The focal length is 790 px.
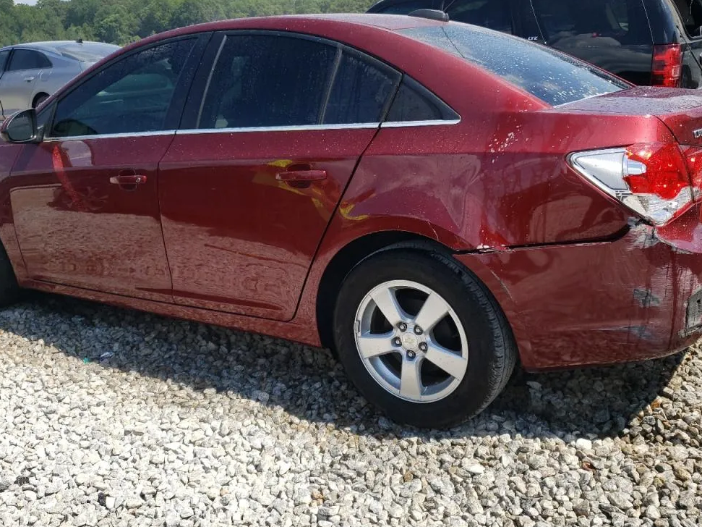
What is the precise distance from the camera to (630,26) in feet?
23.5

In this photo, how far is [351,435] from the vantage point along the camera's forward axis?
10.9ft

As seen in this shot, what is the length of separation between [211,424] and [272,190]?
1.06 metres

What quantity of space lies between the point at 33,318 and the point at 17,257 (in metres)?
0.41

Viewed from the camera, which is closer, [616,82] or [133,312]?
[616,82]

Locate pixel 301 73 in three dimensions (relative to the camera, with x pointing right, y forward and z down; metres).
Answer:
(-0.22, 3.50, -0.85)

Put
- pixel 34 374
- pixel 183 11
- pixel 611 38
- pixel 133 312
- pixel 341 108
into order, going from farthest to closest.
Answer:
pixel 183 11 → pixel 611 38 → pixel 133 312 → pixel 34 374 → pixel 341 108

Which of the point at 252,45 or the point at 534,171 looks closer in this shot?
the point at 534,171

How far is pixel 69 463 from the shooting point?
10.6ft

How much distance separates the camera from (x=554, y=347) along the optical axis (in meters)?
2.97

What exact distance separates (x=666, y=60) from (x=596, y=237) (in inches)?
195

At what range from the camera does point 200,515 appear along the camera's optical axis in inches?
113

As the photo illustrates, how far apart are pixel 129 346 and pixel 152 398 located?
2.27ft

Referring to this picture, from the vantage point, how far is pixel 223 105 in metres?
3.71

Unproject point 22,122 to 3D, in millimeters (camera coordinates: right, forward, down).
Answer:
(-1878, 4460, -803)

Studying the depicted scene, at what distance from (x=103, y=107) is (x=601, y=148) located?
8.85ft

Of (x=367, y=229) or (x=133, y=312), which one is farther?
(x=133, y=312)

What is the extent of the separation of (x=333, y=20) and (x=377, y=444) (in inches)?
74.1

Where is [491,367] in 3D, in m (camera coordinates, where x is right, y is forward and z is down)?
(0.54, 3.03, 0.40)

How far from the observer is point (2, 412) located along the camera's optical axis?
369cm

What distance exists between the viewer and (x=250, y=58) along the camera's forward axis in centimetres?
369

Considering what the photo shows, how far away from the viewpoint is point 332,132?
3298mm

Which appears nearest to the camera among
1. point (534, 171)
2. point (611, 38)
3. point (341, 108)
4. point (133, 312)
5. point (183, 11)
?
point (534, 171)
